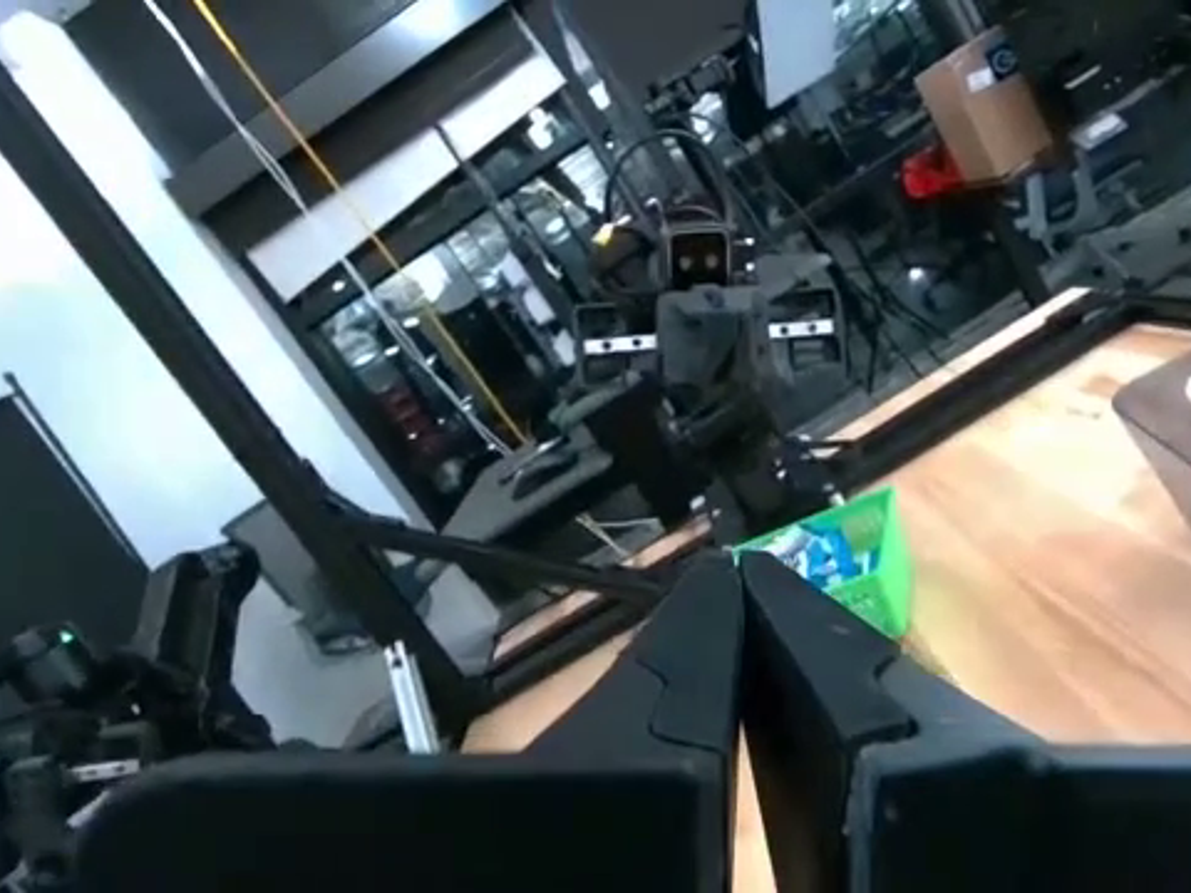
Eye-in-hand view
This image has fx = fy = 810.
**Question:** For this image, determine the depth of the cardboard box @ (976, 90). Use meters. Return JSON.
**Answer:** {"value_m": 2.21}

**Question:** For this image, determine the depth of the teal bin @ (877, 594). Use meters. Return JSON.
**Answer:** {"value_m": 0.49}

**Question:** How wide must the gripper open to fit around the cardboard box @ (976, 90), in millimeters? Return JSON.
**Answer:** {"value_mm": 284}

